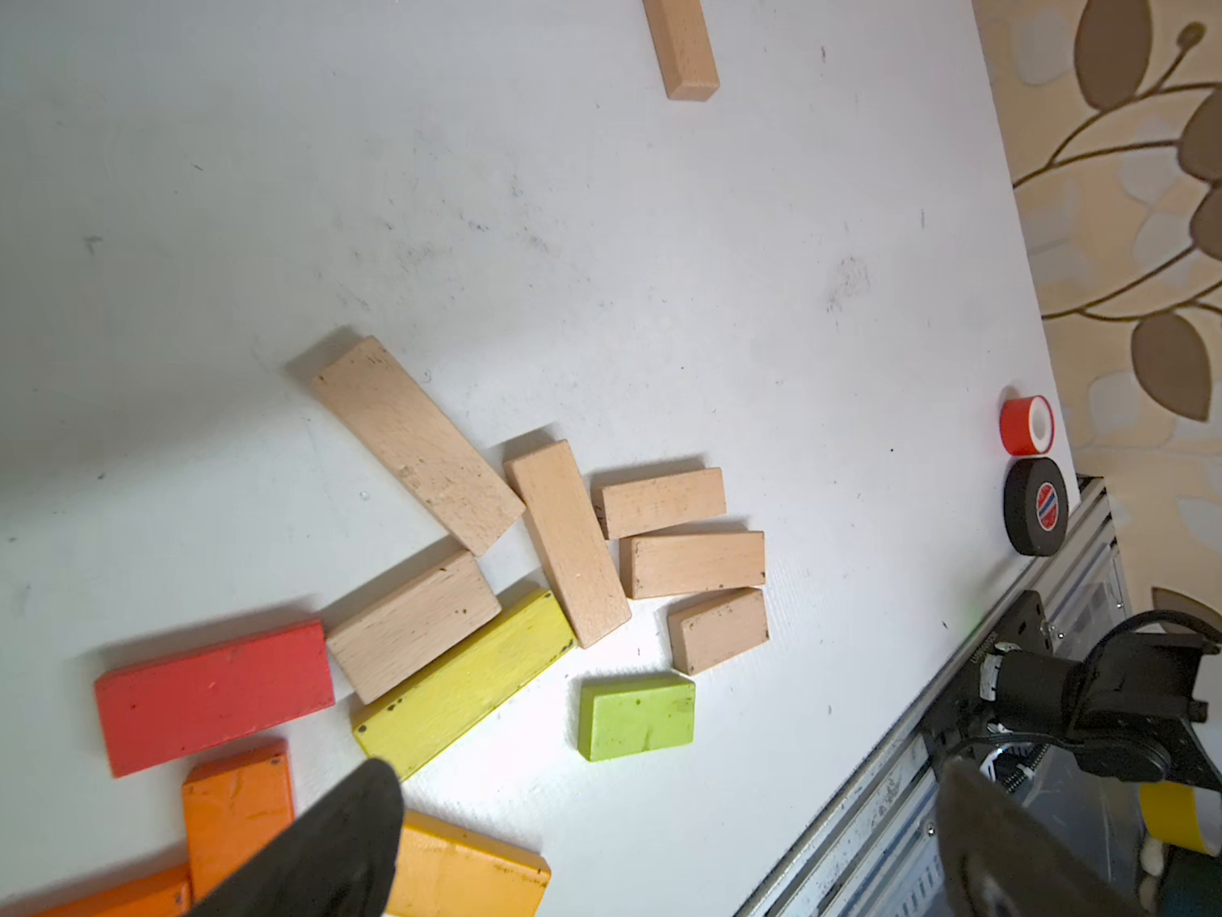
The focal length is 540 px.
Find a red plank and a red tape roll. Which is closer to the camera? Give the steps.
Red plank: at (211, 696), depth: about 17.9 cm
Red tape roll: at (1025, 424), depth: about 48.1 cm
Depths: 17.9 < 48.1
Closer: red plank
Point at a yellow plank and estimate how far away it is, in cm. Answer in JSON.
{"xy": [469, 679], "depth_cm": 22.6}
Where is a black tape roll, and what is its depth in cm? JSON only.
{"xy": [1035, 508], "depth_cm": 48.7}
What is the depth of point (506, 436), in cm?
25.1
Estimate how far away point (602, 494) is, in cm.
26.4
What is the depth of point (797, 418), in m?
0.351
